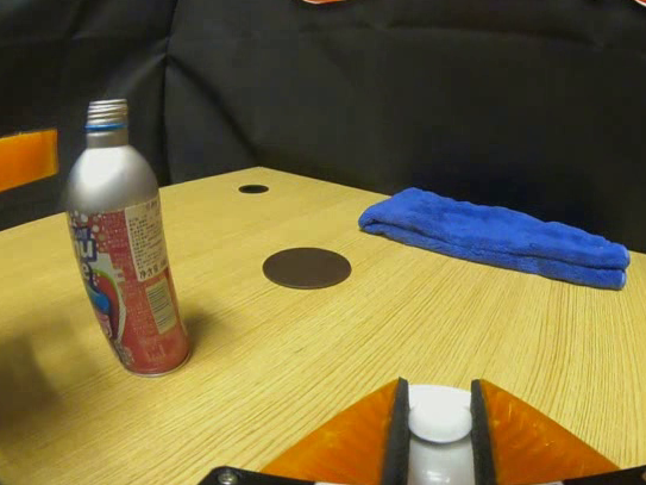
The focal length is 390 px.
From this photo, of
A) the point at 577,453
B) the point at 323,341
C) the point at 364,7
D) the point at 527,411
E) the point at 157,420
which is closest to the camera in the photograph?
the point at 577,453

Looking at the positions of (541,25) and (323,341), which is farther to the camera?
(541,25)

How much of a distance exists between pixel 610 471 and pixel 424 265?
0.377 metres

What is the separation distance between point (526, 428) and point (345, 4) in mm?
674

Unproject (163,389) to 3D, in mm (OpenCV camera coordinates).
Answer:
(-125, 119, 245)

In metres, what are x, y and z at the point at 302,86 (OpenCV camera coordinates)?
(-0.053, -0.325, 0.662)

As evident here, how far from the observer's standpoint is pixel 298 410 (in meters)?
0.231

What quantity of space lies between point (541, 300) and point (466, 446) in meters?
0.302

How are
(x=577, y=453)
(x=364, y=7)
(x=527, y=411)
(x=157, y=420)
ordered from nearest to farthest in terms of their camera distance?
(x=577, y=453), (x=527, y=411), (x=157, y=420), (x=364, y=7)

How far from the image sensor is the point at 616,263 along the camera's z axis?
1.143 ft

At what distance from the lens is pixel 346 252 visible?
46.9cm

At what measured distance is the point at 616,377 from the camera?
0.715 feet

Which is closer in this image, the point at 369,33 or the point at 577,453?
the point at 577,453

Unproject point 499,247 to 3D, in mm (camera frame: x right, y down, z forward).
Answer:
(215, 9, 432)

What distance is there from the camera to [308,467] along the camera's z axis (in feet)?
0.310

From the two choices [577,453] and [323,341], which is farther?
[323,341]

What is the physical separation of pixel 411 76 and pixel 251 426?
545mm

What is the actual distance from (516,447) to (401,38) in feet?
1.939

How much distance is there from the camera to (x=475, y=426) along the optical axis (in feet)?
0.358

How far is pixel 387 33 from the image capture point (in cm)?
50.8

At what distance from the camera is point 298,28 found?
1.988 ft

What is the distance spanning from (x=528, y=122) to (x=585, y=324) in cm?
32.2

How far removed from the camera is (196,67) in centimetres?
76.7
